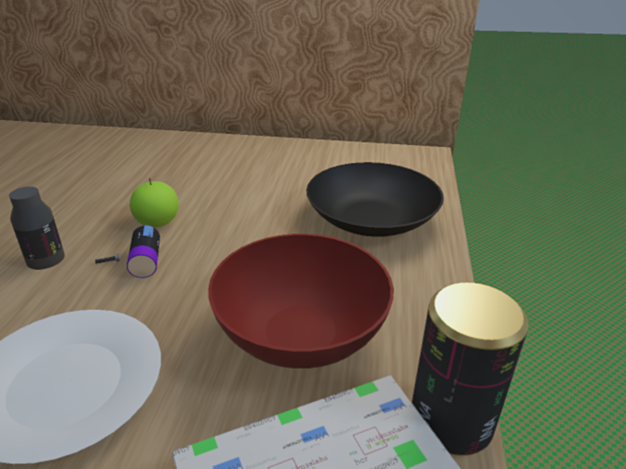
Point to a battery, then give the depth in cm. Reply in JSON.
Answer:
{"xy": [143, 252], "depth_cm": 56.9}

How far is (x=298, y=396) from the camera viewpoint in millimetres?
448

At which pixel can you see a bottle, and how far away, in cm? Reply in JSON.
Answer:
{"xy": [35, 229], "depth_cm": 56.6}

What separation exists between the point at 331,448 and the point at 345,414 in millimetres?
31

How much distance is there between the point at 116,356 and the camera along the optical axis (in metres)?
0.477

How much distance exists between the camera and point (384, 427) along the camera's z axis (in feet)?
1.256

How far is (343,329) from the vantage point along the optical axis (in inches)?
20.10

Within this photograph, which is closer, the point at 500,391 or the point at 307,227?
the point at 500,391

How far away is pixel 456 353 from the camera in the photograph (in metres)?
0.349

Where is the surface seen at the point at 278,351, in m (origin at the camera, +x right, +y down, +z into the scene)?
(-0.027, 0.093, 0.413)

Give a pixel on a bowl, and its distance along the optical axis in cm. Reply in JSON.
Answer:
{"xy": [374, 198], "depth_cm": 73.4}

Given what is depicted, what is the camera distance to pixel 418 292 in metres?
0.569

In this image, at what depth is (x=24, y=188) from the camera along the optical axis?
57.0 centimetres

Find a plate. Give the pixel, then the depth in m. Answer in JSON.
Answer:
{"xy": [56, 386], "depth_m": 0.446}

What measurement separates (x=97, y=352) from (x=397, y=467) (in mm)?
293

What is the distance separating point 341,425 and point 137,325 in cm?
23.0

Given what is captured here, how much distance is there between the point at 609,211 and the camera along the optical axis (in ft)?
6.425

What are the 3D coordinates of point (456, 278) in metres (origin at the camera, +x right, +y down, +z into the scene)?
(0.161, 0.050, 0.591)

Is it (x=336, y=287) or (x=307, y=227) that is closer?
(x=336, y=287)

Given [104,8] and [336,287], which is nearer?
[336,287]

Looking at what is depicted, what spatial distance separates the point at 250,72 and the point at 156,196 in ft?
1.209
